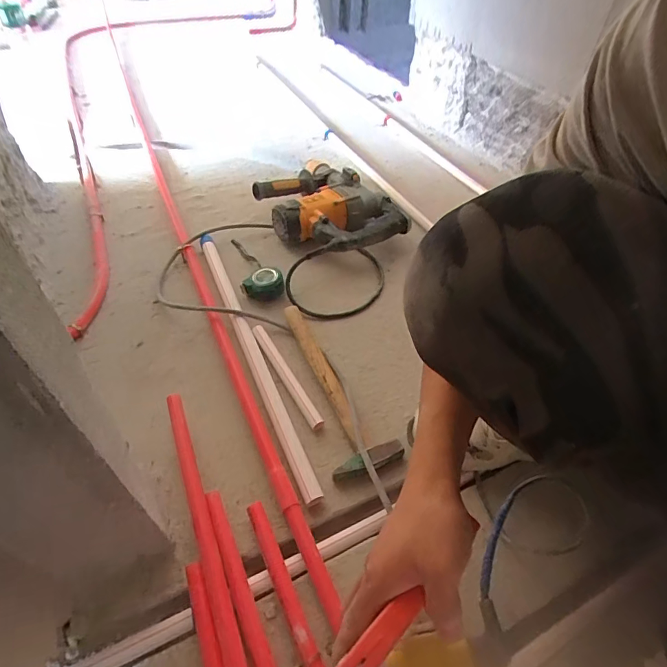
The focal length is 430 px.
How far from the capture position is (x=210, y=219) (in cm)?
99.0

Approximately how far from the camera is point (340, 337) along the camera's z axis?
0.738 m

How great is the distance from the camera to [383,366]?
27.68 inches

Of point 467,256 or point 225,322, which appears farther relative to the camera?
point 225,322

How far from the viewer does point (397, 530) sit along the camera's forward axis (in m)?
0.344

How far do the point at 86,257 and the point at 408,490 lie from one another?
2.640 feet

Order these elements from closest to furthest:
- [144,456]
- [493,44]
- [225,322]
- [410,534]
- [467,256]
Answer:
[467,256] → [410,534] → [144,456] → [225,322] → [493,44]

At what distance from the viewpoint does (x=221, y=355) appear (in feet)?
2.344

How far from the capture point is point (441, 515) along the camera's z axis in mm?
335

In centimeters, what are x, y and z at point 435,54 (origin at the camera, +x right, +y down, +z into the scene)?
(30.3, -82.8, 128.7)

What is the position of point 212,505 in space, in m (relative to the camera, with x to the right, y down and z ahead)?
(-0.144, 0.204, 0.515)

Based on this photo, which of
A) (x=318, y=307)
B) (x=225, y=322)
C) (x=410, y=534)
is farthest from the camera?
(x=318, y=307)

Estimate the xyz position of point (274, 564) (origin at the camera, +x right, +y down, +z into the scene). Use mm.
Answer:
(-66, 260, 488)

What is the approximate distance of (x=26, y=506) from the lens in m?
0.344

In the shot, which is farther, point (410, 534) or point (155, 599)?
point (155, 599)

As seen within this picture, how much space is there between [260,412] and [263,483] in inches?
4.14

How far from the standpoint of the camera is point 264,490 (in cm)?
56.3

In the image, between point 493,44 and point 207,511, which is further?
point 493,44

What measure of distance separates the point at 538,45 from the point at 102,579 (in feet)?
4.163

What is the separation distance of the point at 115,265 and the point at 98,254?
0.058m

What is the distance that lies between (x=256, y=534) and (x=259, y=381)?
221mm

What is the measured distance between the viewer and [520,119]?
1.094 m

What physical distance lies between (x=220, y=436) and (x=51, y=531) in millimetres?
253
